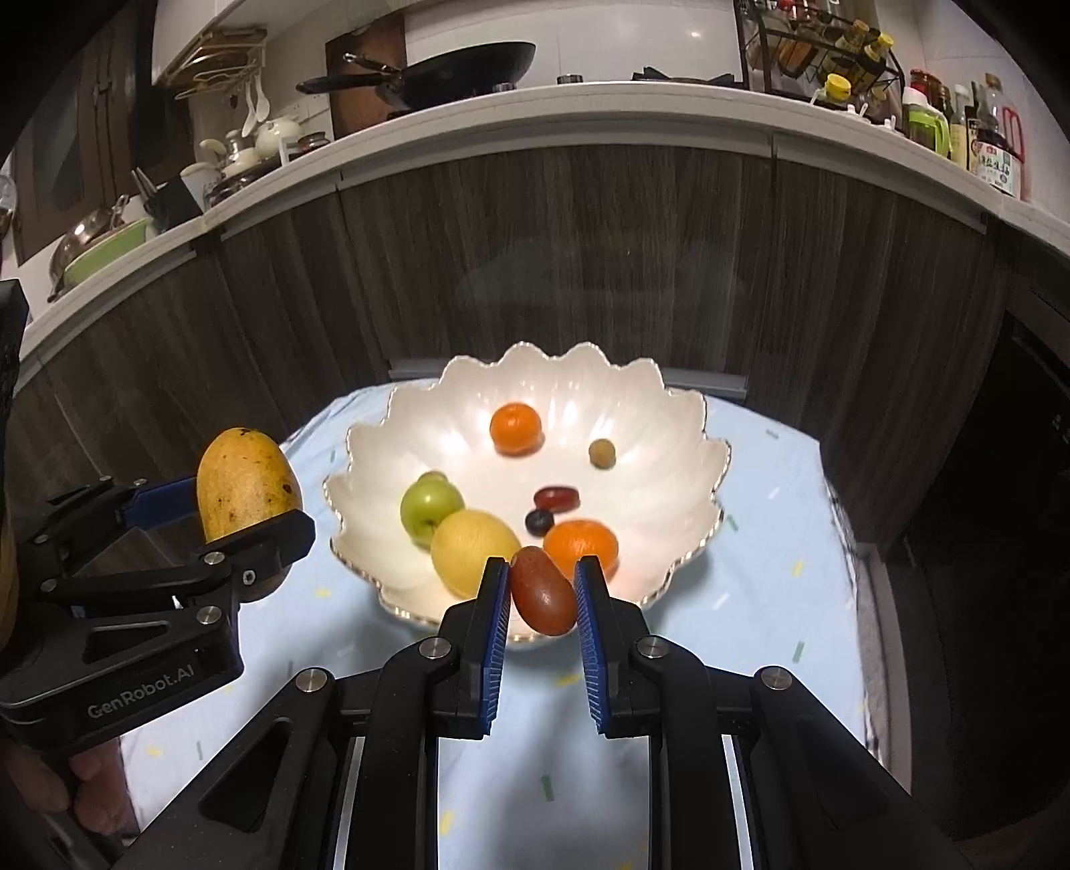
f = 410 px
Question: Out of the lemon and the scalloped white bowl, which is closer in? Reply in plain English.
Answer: Of the scalloped white bowl and the lemon, the one nearer the lens is the lemon.

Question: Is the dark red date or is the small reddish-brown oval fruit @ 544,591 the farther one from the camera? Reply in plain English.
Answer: Out of the dark red date and the small reddish-brown oval fruit @ 544,591, the one further from the camera is the dark red date.

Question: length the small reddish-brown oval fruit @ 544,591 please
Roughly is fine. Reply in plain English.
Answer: At full length, the small reddish-brown oval fruit @ 544,591 measures close to 1 inch.

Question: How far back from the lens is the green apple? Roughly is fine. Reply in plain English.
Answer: Relative to the camera, the green apple sits at a depth of 11 inches.

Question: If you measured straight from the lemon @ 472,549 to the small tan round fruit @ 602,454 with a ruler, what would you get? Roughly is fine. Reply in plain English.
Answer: The lemon and the small tan round fruit @ 602,454 sit about 6 inches from each other.

